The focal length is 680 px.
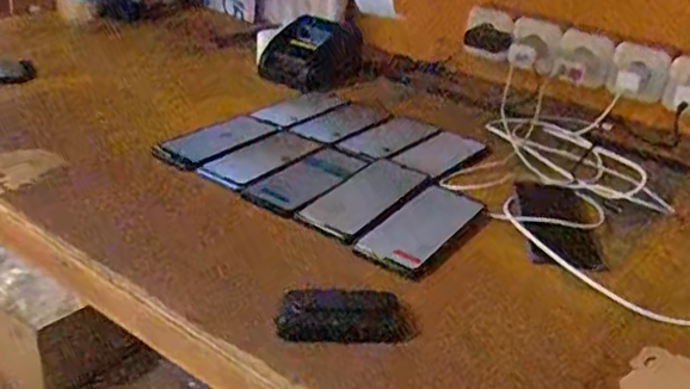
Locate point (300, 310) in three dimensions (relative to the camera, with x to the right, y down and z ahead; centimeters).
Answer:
(-3.9, 10.1, 59.0)

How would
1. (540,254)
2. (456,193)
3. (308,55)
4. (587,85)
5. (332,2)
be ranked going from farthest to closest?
(332,2)
(308,55)
(587,85)
(456,193)
(540,254)

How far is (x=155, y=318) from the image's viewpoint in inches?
25.13

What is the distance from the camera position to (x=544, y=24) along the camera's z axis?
42.09 inches

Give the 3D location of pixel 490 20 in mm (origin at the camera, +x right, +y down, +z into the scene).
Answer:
(235, -281, 1101)

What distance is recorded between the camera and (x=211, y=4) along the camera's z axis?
4.639ft

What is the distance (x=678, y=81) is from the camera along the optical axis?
0.953 meters

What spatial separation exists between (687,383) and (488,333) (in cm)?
16.3

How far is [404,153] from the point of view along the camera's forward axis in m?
0.913

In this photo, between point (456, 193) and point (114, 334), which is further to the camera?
point (114, 334)

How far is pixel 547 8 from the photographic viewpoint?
1.056 metres

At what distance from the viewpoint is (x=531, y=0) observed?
105.8 cm

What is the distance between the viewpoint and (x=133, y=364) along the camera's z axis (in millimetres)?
1315

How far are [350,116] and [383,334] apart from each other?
0.486 m

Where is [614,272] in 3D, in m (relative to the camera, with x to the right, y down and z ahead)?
(0.276, 0.080, 0.699)

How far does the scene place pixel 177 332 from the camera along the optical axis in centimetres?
62.9

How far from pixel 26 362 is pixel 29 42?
1.998 feet

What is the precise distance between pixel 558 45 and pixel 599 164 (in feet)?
0.884

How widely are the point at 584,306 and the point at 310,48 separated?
0.668 meters

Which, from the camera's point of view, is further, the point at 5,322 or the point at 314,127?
the point at 5,322

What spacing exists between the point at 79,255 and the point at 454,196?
0.410 metres

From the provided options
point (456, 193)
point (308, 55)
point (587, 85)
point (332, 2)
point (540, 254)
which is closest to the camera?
point (540, 254)

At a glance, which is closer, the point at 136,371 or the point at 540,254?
the point at 540,254
